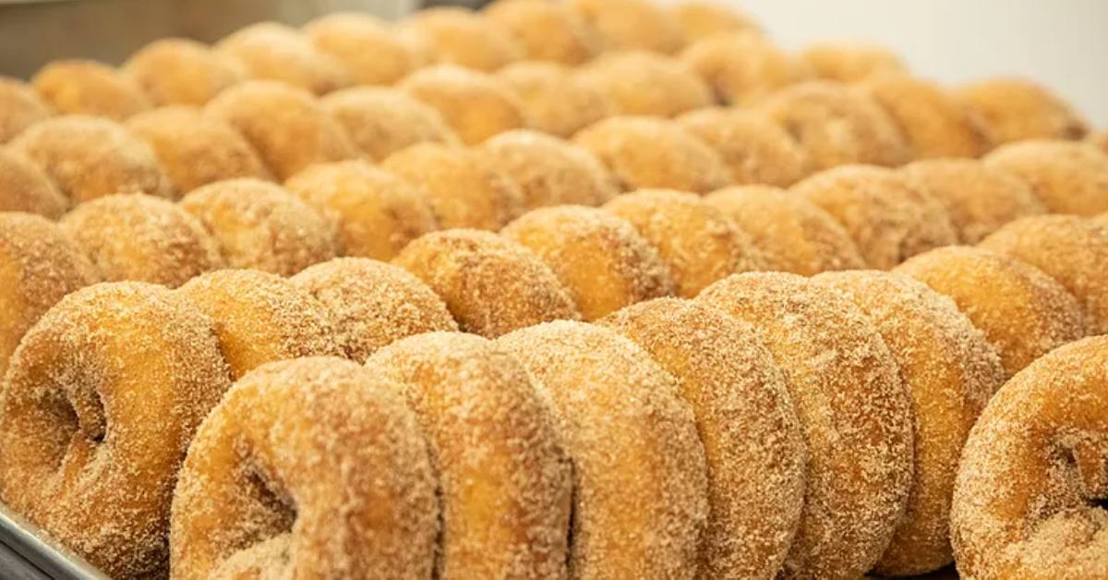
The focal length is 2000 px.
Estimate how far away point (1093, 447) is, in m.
0.672
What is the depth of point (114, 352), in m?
0.690
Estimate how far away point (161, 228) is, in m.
0.805
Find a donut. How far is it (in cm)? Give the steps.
Pixel: (1004, 299)
Opposite edges: (920, 255), (1075, 340)
Size in pixels = sqrt((1075 - 920)**2 + (340 - 255)**2) = 177 px
Real size ~ 6.8 cm
Distance from the camera = focal length * real size / size in pixels = 2000 * 6.8 / 177 = 76.8 cm
